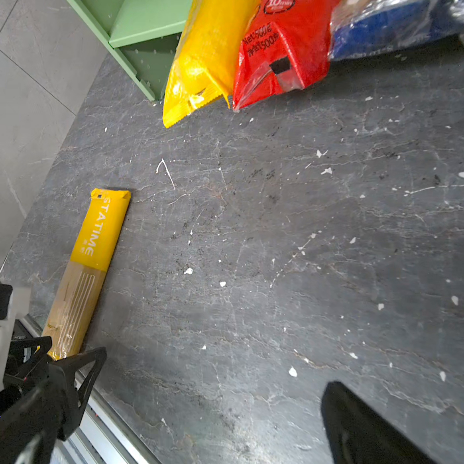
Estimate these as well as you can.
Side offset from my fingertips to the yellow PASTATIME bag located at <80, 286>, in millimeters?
left 175 mm
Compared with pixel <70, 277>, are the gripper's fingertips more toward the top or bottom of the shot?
bottom
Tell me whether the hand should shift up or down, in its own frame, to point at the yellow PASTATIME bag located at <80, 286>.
down
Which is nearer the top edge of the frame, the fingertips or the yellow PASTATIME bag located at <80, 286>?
the yellow PASTATIME bag located at <80, 286>
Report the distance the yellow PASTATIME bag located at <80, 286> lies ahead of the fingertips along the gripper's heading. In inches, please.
about 11.5 in
